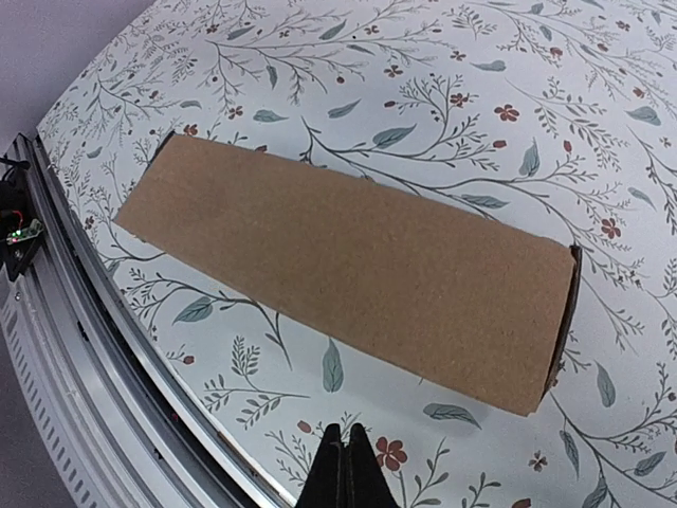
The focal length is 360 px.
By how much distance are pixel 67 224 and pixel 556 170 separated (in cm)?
42.7

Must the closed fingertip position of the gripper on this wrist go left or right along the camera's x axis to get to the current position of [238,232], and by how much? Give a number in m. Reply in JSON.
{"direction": "left", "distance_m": 0.037}

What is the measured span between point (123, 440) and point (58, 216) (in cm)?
24.7

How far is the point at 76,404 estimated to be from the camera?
0.722 ft

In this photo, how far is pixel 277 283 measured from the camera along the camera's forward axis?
112 millimetres

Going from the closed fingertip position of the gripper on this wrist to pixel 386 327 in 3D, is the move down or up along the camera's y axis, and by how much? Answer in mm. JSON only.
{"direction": "up", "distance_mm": 32}

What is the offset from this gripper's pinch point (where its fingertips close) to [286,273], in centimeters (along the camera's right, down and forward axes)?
(-1.8, -4.6, 1.9)

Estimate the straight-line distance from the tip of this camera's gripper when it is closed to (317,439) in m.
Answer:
0.101

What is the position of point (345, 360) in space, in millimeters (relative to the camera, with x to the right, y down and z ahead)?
(3, 59, 192)

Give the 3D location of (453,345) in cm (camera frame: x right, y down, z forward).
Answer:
(3.1, 2.6, 9.3)

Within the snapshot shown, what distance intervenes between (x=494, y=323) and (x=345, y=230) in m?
0.053

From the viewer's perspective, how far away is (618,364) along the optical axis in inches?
6.03

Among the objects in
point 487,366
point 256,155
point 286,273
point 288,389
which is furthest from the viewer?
point 288,389

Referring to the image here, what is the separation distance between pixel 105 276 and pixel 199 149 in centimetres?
18.7

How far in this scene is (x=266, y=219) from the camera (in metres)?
0.121

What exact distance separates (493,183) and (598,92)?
13.2cm

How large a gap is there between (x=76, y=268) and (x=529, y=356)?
347 millimetres

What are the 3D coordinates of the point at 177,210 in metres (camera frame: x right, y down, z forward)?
(-0.065, -0.017, 0.134)

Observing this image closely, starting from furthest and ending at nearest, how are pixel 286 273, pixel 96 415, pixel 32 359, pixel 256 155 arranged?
pixel 32 359 > pixel 96 415 > pixel 256 155 > pixel 286 273

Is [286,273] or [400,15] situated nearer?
[286,273]

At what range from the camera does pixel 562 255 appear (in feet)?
0.308

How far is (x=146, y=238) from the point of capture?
133mm

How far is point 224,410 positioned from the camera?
196 millimetres

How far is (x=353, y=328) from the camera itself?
10.1cm

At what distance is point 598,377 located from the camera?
155 millimetres

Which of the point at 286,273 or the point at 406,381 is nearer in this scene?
the point at 286,273

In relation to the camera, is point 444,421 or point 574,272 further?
point 444,421
